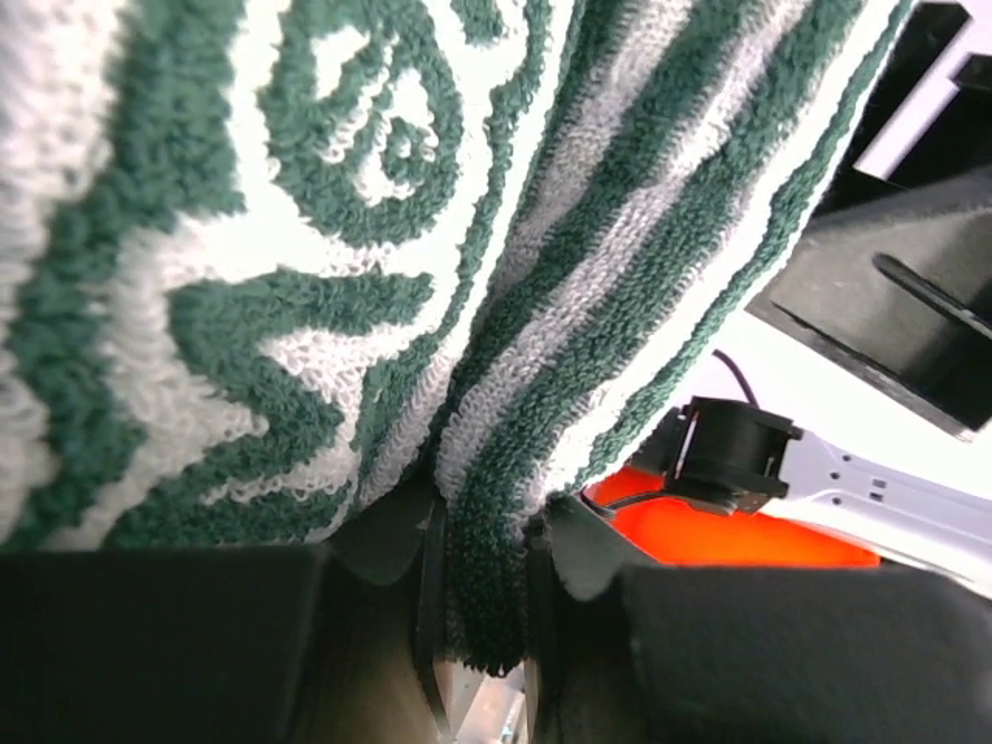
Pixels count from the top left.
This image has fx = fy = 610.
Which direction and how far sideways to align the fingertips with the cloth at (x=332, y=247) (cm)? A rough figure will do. 2 to the left
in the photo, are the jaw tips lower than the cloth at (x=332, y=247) yes
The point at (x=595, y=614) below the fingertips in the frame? yes
